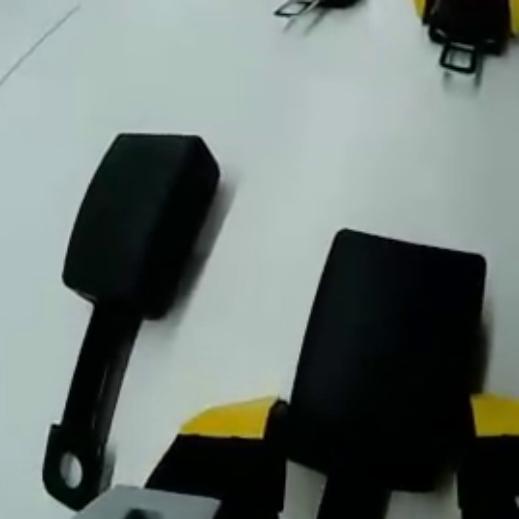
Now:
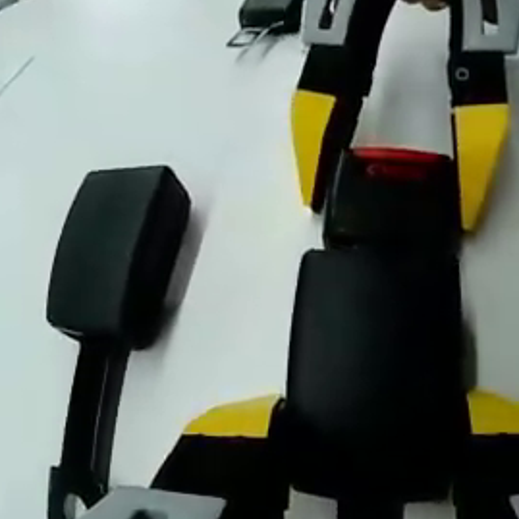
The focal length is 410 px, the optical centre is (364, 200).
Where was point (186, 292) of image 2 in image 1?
[205, 265]
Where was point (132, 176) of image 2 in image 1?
[161, 143]
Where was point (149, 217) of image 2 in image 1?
[174, 187]
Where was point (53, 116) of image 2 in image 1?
[91, 69]
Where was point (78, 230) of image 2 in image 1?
[102, 193]
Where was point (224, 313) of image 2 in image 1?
[241, 293]
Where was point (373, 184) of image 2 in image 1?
moved
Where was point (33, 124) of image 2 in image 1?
[71, 75]
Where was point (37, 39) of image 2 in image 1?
out of view
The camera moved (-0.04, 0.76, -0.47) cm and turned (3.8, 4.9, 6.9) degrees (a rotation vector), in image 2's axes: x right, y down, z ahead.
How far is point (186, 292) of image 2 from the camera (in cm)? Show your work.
Match in image 1: (205, 265)
Lens distortion: too large to triangulate
Estimated depth: about 15.0 cm
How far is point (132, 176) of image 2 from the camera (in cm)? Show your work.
Match in image 1: (161, 143)
Lens distortion: too large to triangulate
Estimated depth: about 15.0 cm
